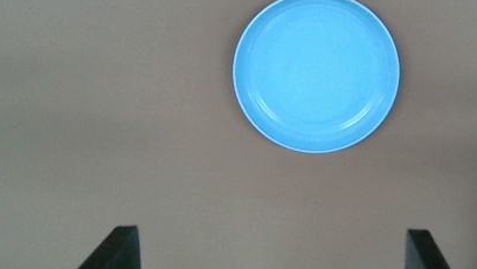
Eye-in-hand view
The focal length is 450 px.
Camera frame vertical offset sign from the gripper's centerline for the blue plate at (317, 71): up
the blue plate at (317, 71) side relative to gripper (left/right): right
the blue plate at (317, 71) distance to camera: 0.563 m
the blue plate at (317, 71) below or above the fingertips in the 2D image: above
